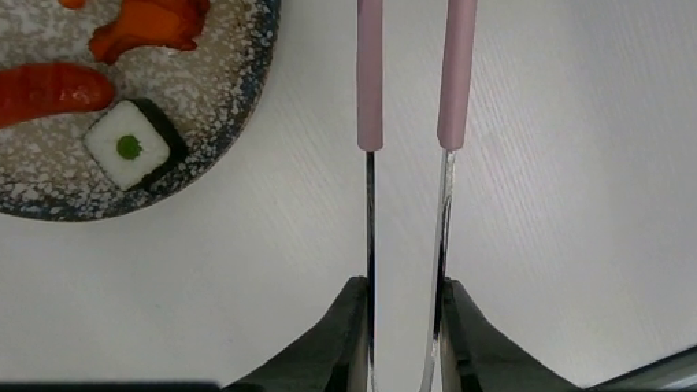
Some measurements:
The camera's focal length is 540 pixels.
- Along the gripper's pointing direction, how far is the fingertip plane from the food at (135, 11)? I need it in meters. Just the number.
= 0.176
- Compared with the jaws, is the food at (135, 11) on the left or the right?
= left
